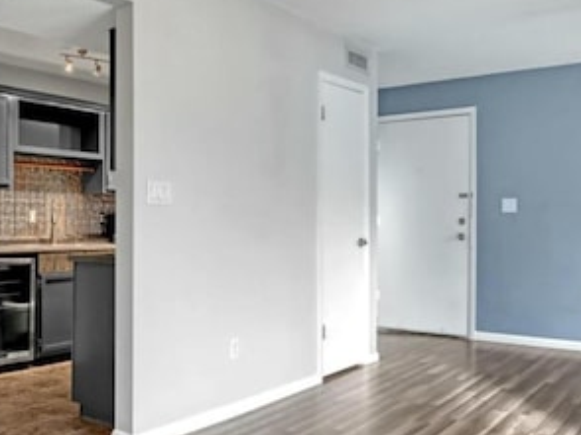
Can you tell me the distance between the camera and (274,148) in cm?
417

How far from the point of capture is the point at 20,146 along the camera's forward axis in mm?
5314

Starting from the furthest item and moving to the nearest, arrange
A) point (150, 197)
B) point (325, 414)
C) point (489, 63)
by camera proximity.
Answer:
point (489, 63), point (325, 414), point (150, 197)

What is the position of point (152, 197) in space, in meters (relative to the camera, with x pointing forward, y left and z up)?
(3.24, 0.69, 0.10)

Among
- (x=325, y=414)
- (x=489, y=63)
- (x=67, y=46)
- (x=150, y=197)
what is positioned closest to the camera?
(x=150, y=197)

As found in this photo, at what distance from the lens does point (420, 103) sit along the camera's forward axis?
21.7 ft

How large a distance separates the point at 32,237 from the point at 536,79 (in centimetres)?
477

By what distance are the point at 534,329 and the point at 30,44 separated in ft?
16.0

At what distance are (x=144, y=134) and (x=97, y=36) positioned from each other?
1155 mm

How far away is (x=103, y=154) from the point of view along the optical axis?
19.7 feet

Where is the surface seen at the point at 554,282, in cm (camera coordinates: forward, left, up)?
(595, -230, -56)

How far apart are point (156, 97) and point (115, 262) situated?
86 centimetres

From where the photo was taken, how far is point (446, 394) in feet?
14.1

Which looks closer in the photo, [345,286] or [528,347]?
[345,286]

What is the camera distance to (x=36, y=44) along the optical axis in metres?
4.85

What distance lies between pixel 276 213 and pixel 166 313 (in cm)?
114

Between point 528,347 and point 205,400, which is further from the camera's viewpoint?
point 528,347

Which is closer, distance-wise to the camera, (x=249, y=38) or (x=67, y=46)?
(x=249, y=38)

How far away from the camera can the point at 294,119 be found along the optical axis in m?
4.35

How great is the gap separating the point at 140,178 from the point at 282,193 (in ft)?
4.16

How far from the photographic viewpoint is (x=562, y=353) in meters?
5.72

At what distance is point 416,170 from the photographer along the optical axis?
658 cm

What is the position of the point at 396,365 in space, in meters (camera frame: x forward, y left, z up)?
(5.18, -0.81, -1.14)
